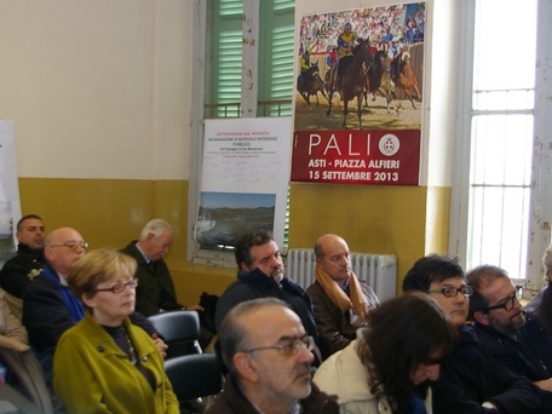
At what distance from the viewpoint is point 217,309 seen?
374 cm

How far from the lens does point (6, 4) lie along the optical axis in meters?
5.11

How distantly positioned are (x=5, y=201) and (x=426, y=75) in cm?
293

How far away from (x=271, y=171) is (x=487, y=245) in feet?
5.45

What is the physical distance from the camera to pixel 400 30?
494 cm

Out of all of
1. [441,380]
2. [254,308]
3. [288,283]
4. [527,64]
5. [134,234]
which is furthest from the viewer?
[134,234]

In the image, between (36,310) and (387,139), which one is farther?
(387,139)

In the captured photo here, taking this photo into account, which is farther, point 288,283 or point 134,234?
point 134,234

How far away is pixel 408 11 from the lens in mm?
4913

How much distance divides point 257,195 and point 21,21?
2.07 m

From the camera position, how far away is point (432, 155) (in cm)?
498

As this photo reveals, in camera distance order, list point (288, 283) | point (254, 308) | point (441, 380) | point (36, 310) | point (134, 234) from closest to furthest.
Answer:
1. point (254, 308)
2. point (441, 380)
3. point (36, 310)
4. point (288, 283)
5. point (134, 234)

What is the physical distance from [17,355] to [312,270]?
3.06 metres

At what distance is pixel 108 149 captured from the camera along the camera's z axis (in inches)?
230

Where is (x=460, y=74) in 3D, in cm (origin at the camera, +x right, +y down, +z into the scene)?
(126, -91, 518)

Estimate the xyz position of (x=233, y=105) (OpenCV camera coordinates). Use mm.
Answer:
(-358, -841, 6298)

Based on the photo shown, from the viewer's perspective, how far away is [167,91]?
246 inches

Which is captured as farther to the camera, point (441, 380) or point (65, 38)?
point (65, 38)

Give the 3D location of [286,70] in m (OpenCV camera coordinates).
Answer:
(0.08, -1.08, 6.02)

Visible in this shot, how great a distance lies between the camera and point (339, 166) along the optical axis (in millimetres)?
5198

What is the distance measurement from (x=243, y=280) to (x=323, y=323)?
1.59 feet

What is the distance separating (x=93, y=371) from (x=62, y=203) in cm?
320

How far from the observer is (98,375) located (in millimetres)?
2459
